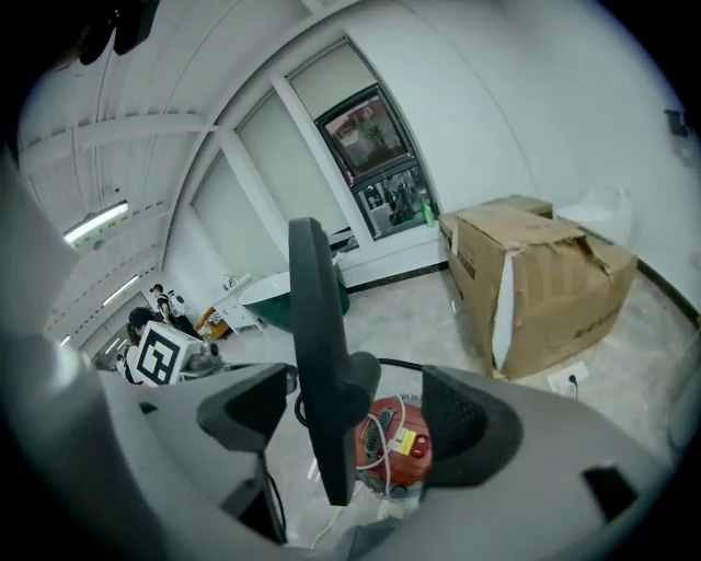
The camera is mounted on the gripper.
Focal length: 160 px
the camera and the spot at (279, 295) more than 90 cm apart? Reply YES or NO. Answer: YES.
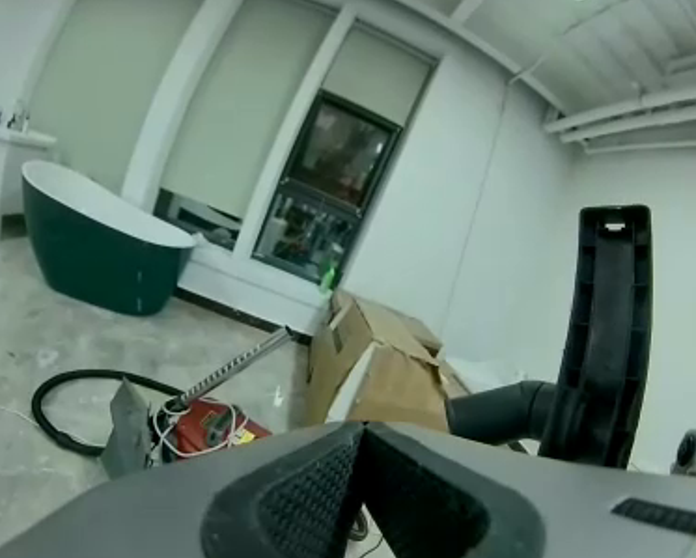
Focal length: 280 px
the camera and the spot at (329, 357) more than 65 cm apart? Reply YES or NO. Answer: YES.
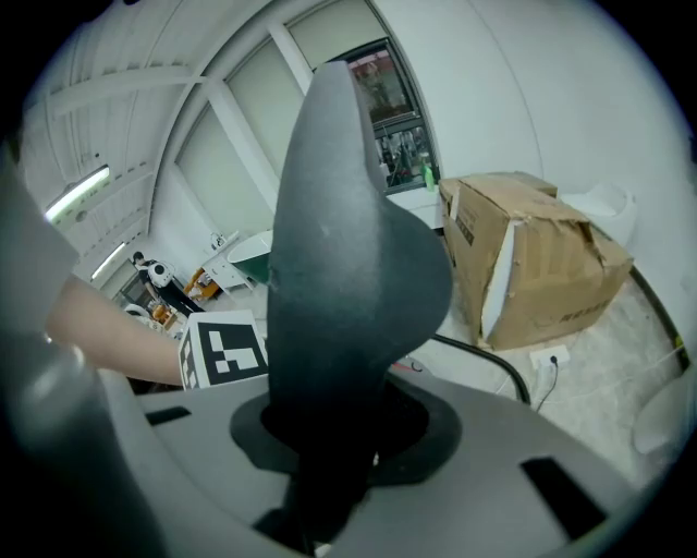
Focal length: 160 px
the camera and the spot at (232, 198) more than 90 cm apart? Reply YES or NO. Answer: YES.
